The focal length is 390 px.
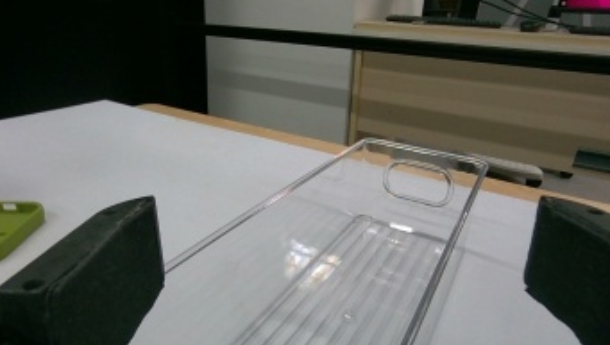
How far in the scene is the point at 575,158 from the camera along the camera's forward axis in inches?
48.82

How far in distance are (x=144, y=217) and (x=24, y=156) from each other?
47.5 centimetres

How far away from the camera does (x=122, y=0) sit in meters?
1.451

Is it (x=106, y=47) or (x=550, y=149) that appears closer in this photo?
(x=550, y=149)

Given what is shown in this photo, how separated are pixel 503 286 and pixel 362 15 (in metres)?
1.382

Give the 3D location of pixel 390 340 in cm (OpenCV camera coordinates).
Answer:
(4.9, 9.5, 21.5)

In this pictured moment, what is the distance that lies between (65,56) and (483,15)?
1823 mm

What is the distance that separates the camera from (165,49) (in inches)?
61.26

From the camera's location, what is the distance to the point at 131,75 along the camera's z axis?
1.539m

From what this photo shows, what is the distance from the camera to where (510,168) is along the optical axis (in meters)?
1.866

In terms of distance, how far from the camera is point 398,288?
25.7 centimetres

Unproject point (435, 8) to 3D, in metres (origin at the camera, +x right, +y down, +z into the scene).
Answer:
(0.827, -1.040, 2.473)

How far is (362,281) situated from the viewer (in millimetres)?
262

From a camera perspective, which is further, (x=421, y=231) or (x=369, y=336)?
(x=421, y=231)

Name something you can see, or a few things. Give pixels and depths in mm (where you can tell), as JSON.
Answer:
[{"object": "wooden desk", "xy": [501, 70]}, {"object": "tray", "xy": [467, 163], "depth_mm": 283}]

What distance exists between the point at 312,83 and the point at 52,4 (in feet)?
3.061

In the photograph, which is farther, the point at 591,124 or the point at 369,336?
the point at 591,124

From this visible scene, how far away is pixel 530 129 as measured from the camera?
4.207 feet
